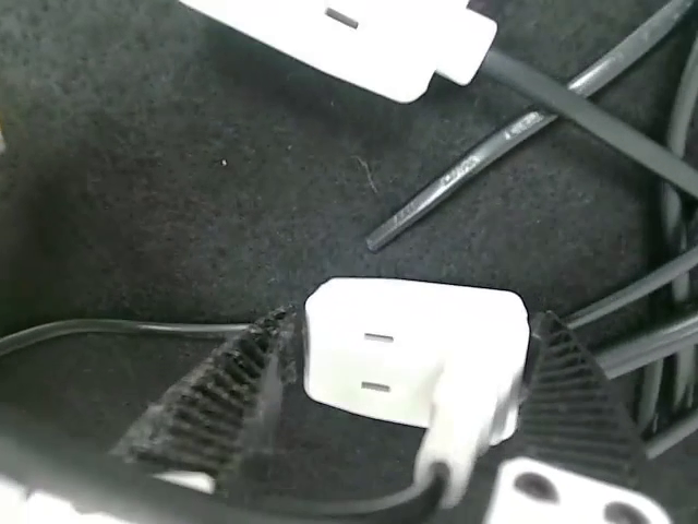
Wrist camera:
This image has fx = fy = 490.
the spot at (x=229, y=298) z-depth	13 cm
distance between the spot at (x=87, y=177) and the spot at (x=166, y=79)	3 cm
the spot at (x=193, y=35) or the spot at (x=633, y=386) farther away	the spot at (x=633, y=386)
the spot at (x=633, y=386) to the spot at (x=563, y=129) dist	7 cm
estimated depth of the spot at (x=87, y=177)	12 cm
camera-to-spot at (x=166, y=79) distance	11 cm
the spot at (x=563, y=129) depth	11 cm
the spot at (x=189, y=201) z-depth	12 cm
